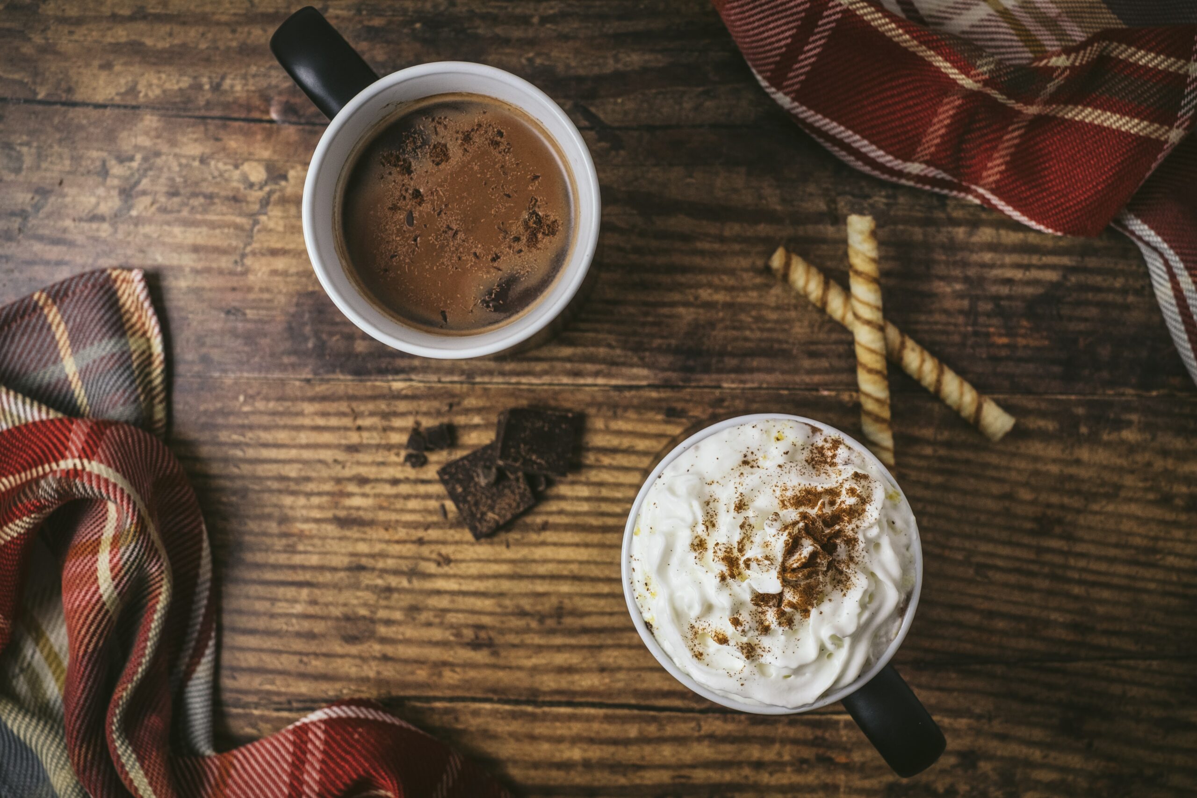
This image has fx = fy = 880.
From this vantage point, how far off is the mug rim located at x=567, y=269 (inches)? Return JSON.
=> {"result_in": 11.5}
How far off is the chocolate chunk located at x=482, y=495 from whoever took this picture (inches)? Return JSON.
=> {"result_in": 12.6}
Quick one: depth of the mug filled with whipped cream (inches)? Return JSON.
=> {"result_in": 10.0}
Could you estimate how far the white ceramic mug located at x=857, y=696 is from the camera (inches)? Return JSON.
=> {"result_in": 10.3}
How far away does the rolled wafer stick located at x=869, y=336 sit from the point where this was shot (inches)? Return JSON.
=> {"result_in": 12.2}
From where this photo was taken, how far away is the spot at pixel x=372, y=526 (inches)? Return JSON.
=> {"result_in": 12.9}
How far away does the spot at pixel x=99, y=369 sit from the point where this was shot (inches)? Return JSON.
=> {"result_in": 12.8}
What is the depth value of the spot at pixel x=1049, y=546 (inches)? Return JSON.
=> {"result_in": 12.9}
